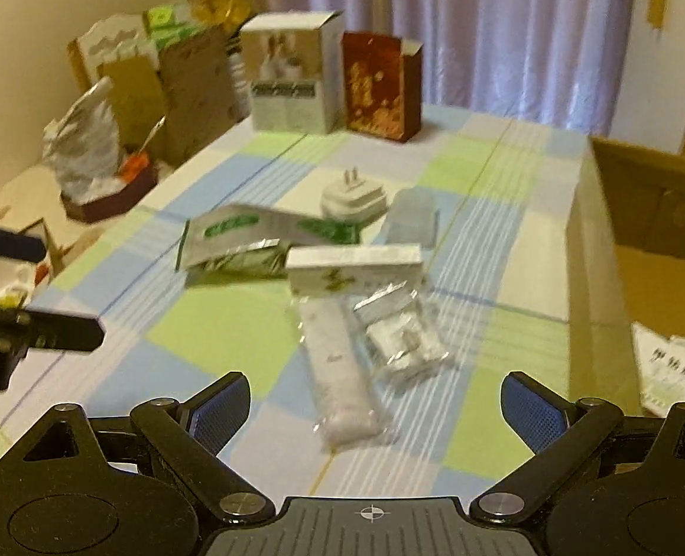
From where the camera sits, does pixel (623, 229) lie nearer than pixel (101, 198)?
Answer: yep
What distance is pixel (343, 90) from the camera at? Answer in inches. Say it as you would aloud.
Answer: twenty-six inches
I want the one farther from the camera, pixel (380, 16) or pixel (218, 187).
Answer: pixel (380, 16)
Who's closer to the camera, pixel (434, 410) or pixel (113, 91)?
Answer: pixel (434, 410)
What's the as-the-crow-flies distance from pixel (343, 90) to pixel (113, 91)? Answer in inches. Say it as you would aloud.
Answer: thirty-five inches
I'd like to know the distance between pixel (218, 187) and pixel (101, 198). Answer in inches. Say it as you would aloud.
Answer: twenty-six inches
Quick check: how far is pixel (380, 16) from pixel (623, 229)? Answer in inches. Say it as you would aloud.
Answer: fifty-two inches
